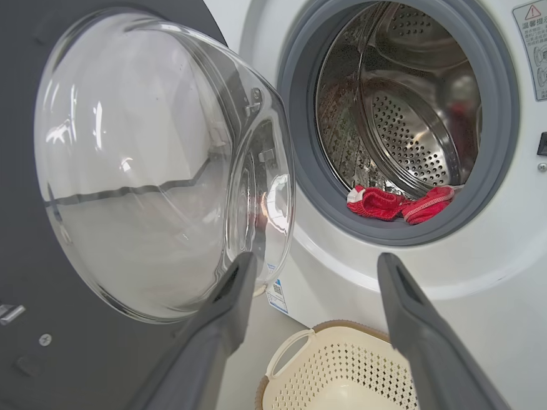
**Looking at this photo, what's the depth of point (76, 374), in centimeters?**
19.5 centimeters

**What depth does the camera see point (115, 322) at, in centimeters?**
22.3 centimeters

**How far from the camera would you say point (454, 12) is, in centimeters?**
27.5 centimeters

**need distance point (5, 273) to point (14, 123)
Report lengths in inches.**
3.1 inches

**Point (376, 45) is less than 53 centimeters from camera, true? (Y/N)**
N

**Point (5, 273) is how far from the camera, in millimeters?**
165 millimeters

